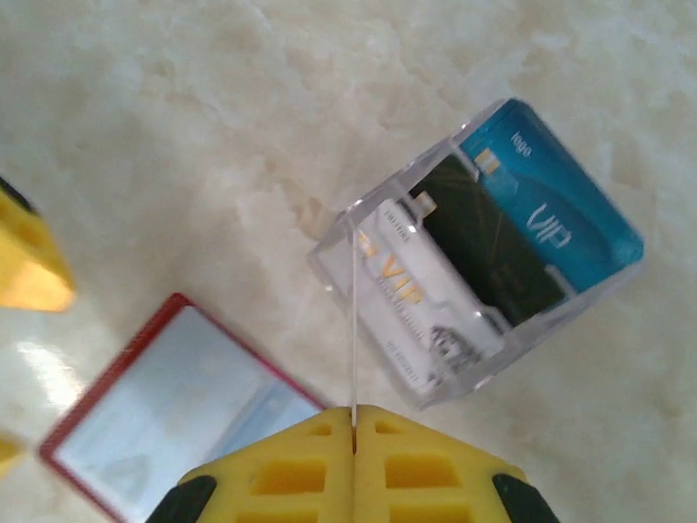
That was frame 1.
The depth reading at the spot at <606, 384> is 9.5 inches.
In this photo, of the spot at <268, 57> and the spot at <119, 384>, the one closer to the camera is the spot at <119, 384>.
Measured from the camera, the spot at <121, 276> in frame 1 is 9.4 inches away.
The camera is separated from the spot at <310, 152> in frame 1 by 10.4 inches.
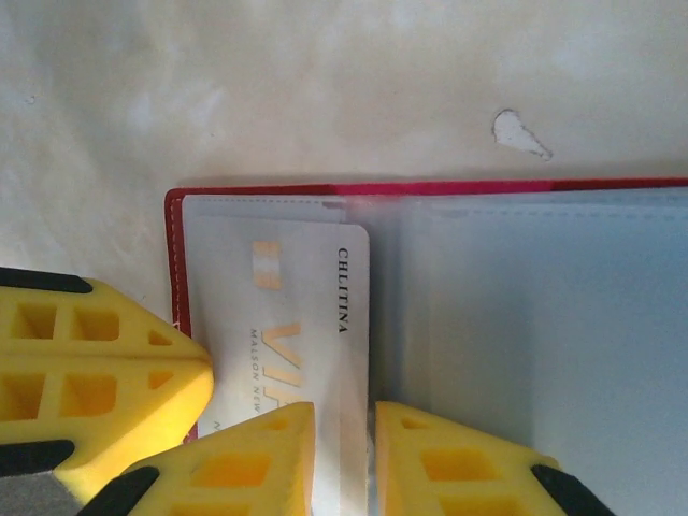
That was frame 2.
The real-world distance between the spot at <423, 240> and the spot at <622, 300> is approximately 1.4 inches.
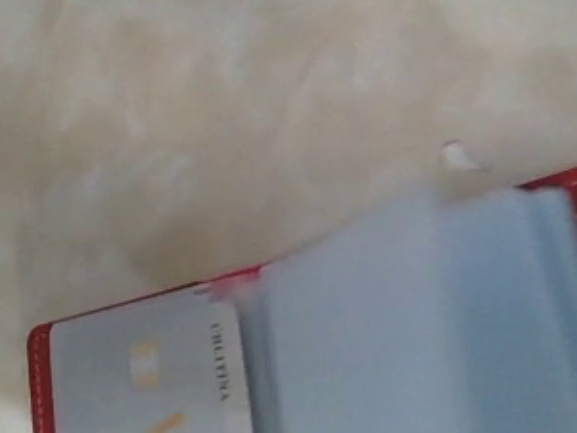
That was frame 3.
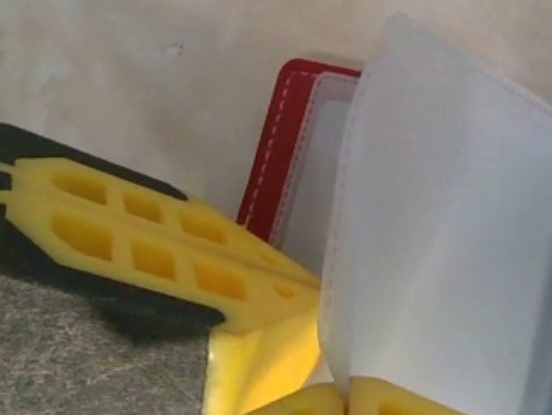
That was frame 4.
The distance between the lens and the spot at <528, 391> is 5.0 inches.
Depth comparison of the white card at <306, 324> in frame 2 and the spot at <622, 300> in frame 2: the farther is the white card at <306, 324> in frame 2.
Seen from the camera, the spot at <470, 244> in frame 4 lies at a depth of 5.1 inches.
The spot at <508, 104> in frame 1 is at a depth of 8.0 inches.
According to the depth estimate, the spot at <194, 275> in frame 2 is 4.6 inches from the camera.
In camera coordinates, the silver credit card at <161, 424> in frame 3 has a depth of 7.1 inches.
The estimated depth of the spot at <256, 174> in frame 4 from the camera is 6.3 inches.
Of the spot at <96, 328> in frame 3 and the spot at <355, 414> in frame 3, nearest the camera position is the spot at <355, 414> in frame 3.
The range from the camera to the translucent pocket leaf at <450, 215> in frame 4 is 5.2 inches.
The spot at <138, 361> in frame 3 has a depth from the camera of 7.3 inches.
